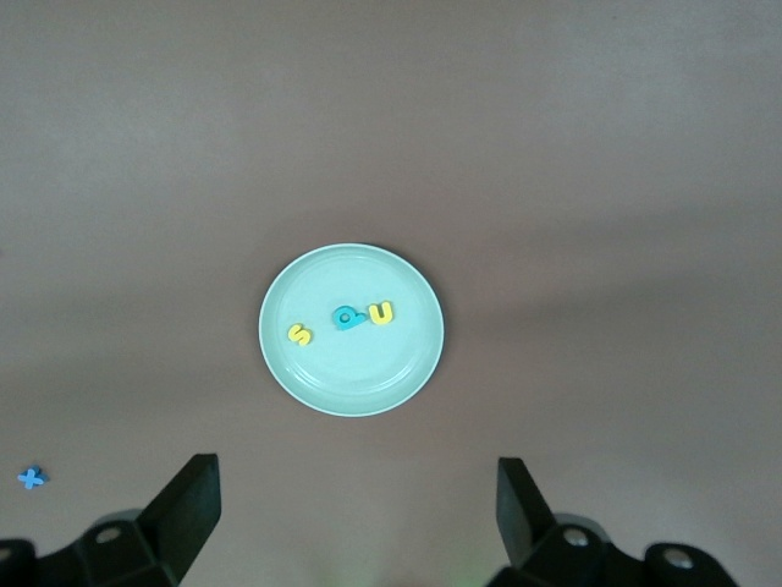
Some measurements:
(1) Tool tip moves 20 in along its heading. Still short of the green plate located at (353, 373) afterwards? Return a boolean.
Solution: false
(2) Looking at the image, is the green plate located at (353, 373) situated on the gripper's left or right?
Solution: left
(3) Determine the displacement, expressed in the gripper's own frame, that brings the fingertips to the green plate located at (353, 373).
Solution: 1.3 in left / 2.9 in down / 14.7 in forward
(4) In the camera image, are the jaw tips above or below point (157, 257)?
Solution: below
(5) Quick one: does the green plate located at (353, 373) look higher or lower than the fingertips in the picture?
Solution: higher
